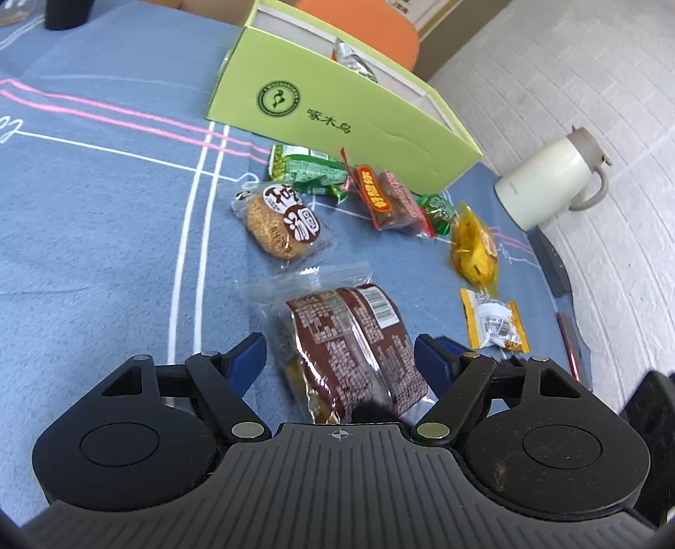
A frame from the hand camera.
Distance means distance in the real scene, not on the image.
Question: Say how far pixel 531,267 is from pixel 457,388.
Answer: 55.1 centimetres

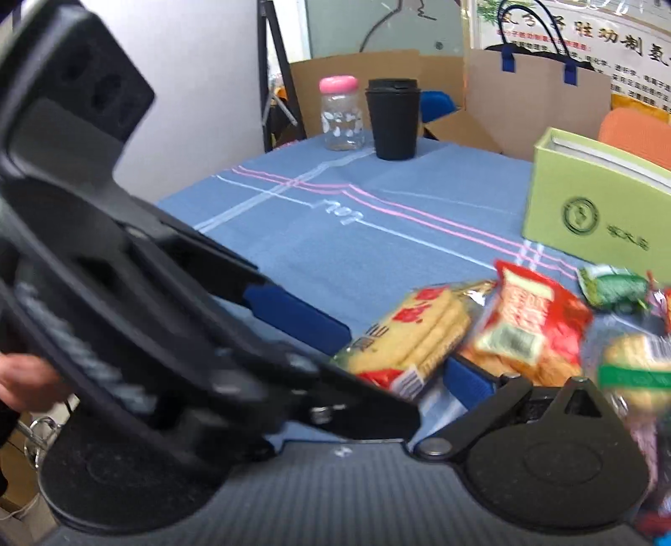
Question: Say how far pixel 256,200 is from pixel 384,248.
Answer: 19.6 centimetres

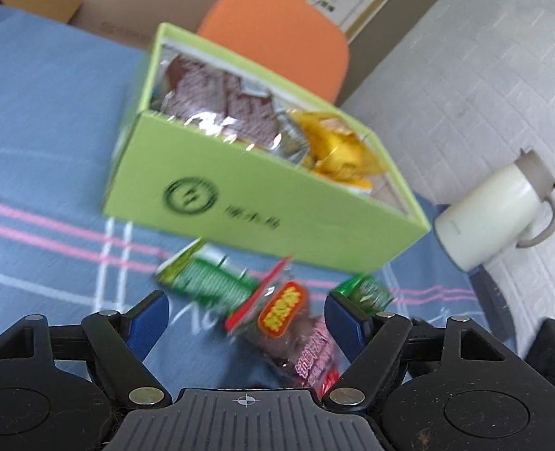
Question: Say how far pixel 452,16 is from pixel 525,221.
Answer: 71.0 centimetres

